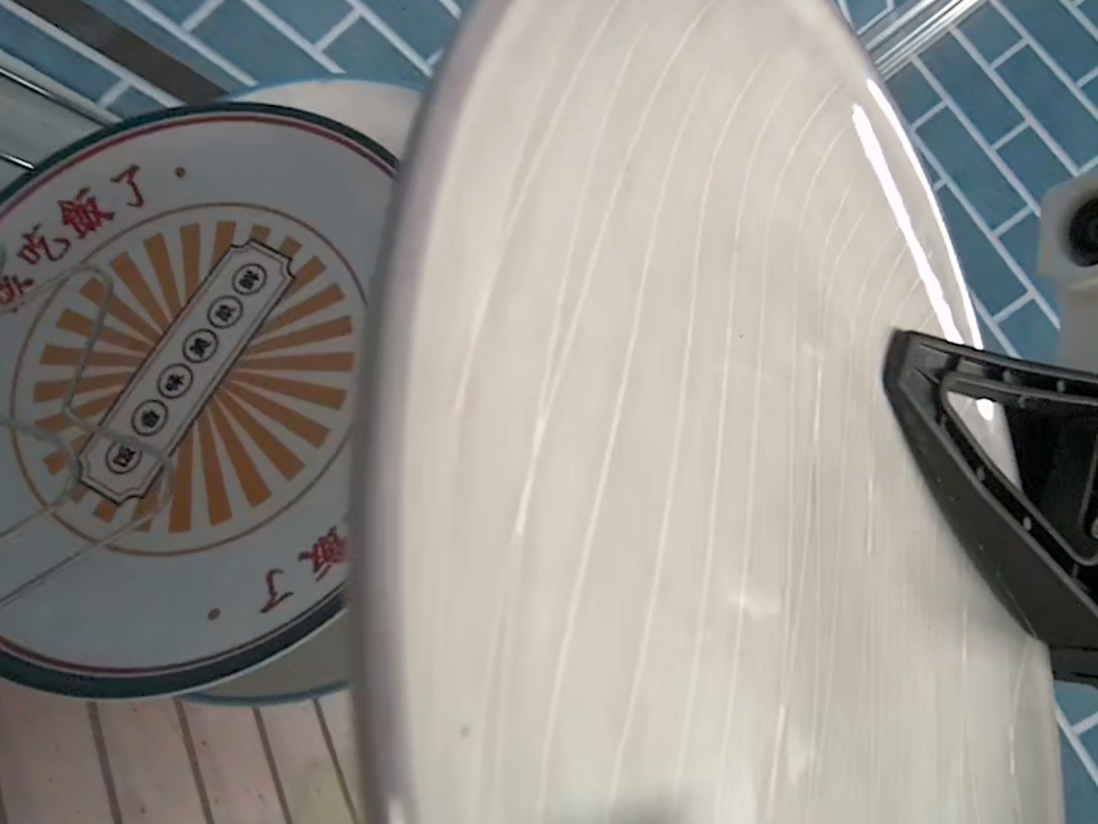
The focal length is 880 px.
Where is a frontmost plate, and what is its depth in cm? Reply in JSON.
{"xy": [141, 333], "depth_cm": 28.4}
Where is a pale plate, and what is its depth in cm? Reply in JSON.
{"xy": [701, 689], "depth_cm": 11.3}
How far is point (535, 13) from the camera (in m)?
0.083
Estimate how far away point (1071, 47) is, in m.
0.766
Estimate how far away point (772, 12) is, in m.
0.137
